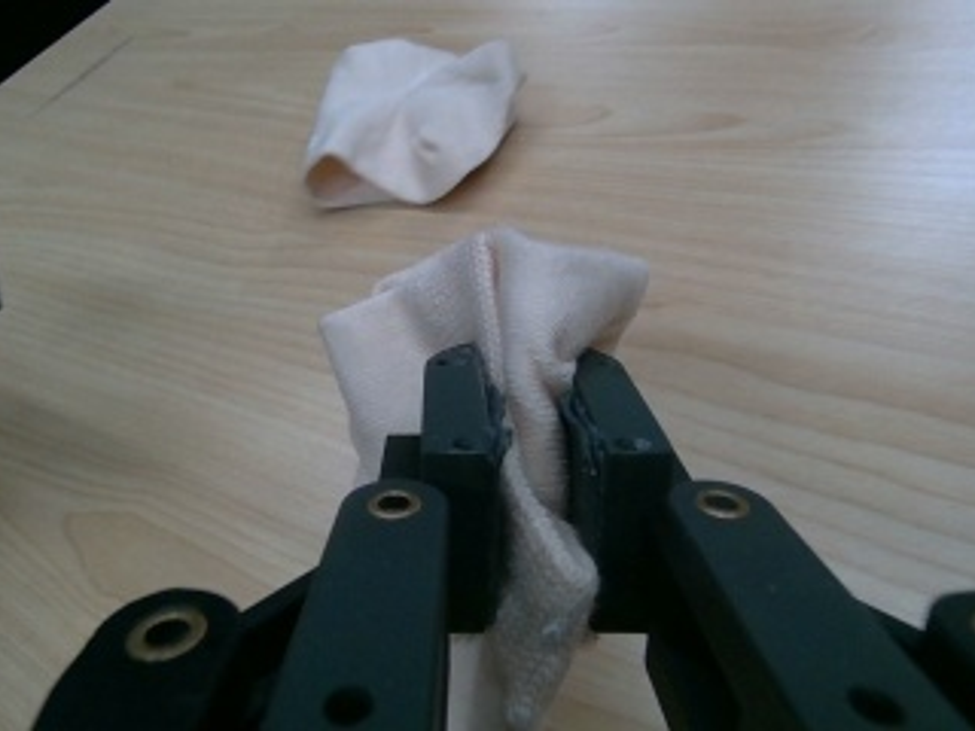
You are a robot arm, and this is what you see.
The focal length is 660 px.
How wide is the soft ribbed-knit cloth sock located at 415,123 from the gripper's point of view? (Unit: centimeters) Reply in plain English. A grasp on the soft ribbed-knit cloth sock located at 415,123 requires a jaw opening of about 8 centimeters.
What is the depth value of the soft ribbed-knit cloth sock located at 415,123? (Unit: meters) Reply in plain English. In this image, the depth of the soft ribbed-knit cloth sock located at 415,123 is roughly 0.26 meters.
